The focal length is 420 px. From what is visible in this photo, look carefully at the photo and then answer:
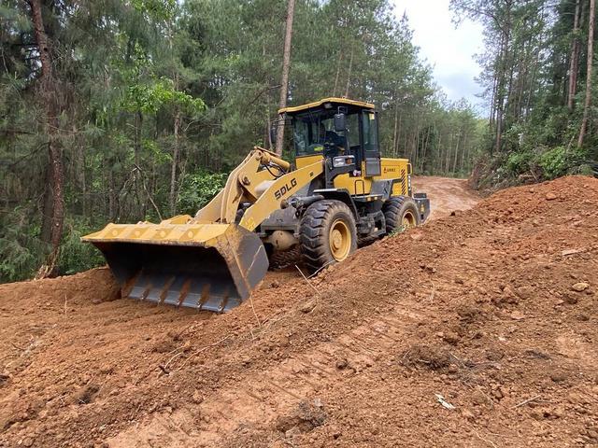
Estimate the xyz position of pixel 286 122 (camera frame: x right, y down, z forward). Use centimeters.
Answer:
(-24, -191, 792)

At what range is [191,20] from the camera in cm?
1648

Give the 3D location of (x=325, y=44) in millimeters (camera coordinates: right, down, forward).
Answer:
(1199, -8096, 18938)

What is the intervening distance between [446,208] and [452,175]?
108 feet

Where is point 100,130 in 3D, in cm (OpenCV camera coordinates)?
(-438, -207, 928)

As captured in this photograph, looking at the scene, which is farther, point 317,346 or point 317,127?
point 317,127

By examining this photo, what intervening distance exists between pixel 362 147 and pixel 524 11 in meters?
22.5

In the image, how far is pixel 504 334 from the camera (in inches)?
136

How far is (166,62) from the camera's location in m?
12.7

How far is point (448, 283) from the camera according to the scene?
4.59 meters

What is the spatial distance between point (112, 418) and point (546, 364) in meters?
2.94

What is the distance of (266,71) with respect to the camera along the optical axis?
52.8 ft

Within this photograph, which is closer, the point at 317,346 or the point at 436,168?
the point at 317,346

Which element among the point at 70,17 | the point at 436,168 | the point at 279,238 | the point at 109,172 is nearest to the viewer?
the point at 279,238

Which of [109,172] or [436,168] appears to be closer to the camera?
[109,172]

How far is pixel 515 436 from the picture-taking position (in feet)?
7.47

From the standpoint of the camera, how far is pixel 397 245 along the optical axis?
577 cm

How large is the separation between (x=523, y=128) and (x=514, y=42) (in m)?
6.87

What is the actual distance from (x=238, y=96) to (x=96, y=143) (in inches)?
276

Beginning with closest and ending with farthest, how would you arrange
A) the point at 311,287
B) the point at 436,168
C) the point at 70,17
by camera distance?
the point at 311,287, the point at 70,17, the point at 436,168

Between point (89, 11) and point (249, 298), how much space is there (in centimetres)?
796

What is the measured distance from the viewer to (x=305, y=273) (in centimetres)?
614

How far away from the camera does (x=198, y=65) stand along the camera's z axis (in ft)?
54.6
